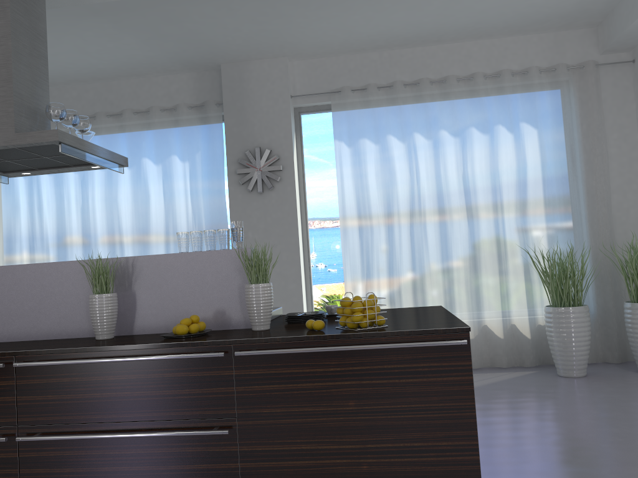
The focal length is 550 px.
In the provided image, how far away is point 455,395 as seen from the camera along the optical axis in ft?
8.06

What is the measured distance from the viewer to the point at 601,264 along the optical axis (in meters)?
5.65

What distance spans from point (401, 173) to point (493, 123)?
110cm

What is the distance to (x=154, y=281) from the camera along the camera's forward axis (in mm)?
3138

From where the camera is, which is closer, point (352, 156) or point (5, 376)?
point (5, 376)

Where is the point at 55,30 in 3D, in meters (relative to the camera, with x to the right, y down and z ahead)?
(-2.42, -1.92, 5.08)

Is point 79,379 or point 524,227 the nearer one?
point 79,379

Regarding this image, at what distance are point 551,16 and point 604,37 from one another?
661 millimetres

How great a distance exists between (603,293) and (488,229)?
4.31 feet

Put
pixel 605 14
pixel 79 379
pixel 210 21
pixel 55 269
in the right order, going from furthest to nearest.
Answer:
pixel 605 14 > pixel 210 21 > pixel 55 269 > pixel 79 379

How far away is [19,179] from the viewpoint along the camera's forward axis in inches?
255

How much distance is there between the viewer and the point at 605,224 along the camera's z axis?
5641 mm

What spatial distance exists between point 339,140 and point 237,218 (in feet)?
4.63

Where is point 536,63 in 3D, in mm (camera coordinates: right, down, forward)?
(2316, -1871, 5893)

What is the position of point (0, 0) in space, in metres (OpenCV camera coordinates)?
(-1.96, -1.47, 3.40)

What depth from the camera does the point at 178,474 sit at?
8.49ft

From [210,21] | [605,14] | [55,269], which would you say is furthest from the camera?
[605,14]

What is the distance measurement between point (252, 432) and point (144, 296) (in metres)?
1.07

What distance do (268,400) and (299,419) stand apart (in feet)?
0.55

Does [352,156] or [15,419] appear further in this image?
[352,156]

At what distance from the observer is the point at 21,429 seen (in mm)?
2691

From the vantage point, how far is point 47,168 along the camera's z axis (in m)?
4.13

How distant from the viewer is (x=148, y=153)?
630 centimetres
